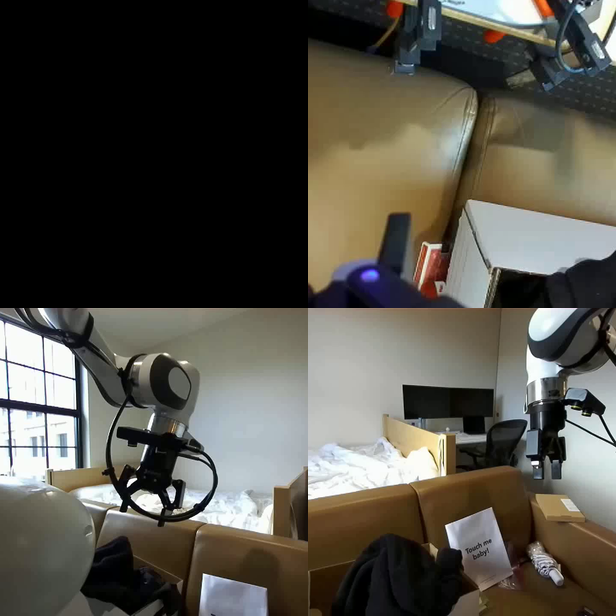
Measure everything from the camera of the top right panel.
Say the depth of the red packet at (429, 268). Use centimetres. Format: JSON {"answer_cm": 70.8}
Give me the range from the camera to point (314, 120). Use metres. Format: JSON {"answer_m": 0.722}
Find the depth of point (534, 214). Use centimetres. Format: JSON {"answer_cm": 74.8}
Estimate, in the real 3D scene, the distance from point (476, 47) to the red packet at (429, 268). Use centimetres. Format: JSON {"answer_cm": 61.3}
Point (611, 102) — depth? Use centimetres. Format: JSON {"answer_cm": 132.3}
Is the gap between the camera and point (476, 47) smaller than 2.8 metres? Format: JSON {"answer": true}
